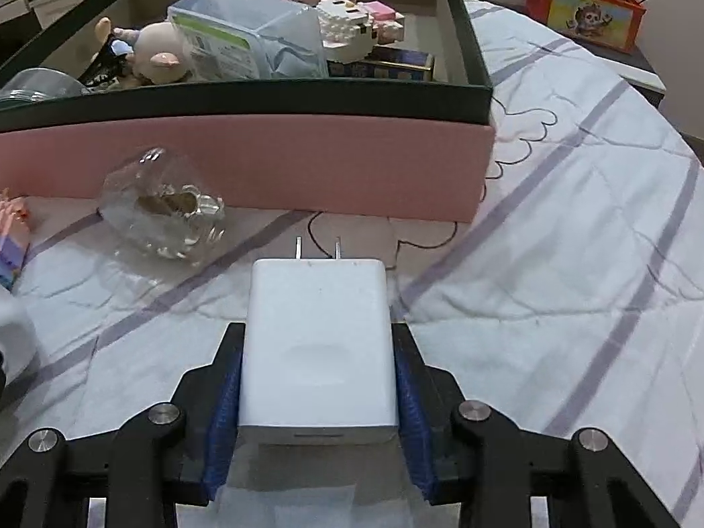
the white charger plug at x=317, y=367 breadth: 37 mm
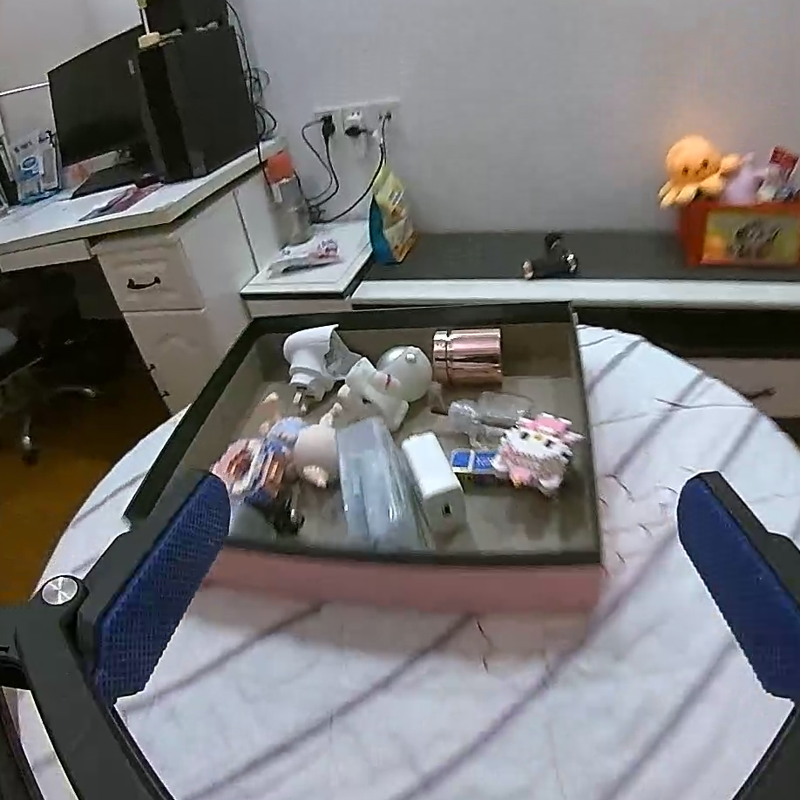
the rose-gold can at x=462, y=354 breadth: 53 mm
